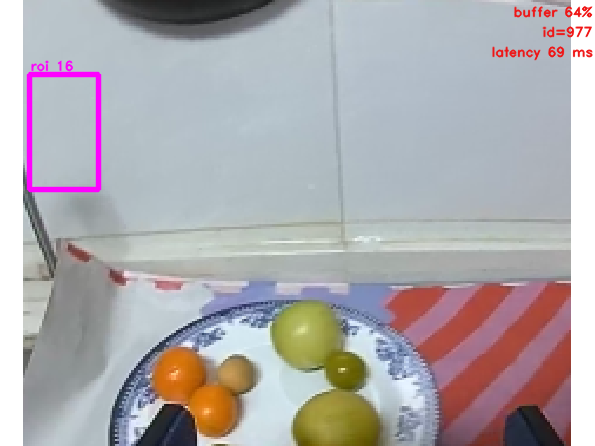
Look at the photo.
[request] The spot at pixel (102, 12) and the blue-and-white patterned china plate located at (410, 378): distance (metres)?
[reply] I'd say 0.363 metres.
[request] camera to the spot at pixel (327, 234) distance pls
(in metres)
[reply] It's 0.409 metres away.
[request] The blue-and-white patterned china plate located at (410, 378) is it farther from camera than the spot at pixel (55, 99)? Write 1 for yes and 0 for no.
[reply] 0
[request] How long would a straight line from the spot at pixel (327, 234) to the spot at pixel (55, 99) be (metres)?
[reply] Around 0.271 metres.
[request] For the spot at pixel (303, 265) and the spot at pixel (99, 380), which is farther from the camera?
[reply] My answer is the spot at pixel (303, 265).
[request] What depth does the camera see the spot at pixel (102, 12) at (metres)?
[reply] Roughly 0.338 metres from the viewpoint.
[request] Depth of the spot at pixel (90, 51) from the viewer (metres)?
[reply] Looks like 0.354 metres.
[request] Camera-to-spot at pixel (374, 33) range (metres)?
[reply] It's about 0.329 metres away.
